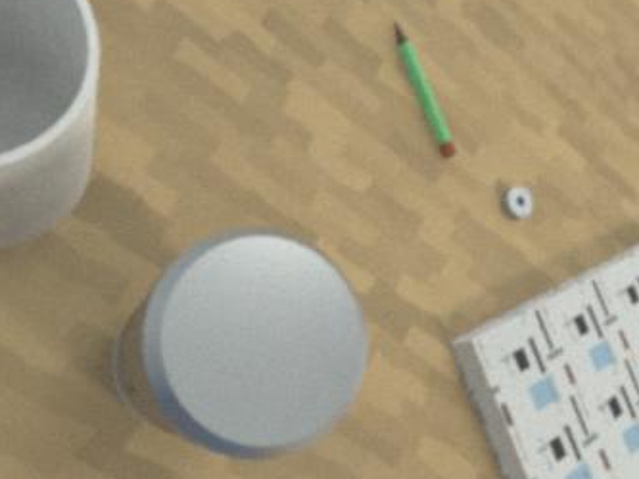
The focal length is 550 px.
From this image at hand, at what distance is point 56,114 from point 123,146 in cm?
3.1

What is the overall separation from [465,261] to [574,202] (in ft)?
0.368

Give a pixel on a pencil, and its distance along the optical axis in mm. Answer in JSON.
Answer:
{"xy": [425, 94], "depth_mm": 349}

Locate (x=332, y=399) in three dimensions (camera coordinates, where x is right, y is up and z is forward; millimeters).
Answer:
(4, -46, 155)

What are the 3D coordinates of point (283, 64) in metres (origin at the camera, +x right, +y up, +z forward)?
(-0.020, 0.099, 0.322)

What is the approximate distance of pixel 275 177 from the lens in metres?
0.302

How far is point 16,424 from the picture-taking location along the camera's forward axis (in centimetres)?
22.7

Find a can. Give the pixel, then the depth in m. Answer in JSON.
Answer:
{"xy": [246, 345], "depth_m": 0.149}

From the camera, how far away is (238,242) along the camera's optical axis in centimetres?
15.5

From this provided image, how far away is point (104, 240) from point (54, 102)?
6.7 centimetres

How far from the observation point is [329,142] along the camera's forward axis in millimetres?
322

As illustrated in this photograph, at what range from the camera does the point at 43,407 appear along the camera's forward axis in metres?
0.232

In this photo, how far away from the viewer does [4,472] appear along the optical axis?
221 mm

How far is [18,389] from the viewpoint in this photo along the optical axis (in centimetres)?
23.0

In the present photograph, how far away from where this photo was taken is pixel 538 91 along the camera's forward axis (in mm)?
404

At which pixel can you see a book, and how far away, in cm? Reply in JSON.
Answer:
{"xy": [611, 401], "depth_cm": 33.5}

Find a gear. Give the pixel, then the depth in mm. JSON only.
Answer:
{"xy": [517, 204], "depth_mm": 358}
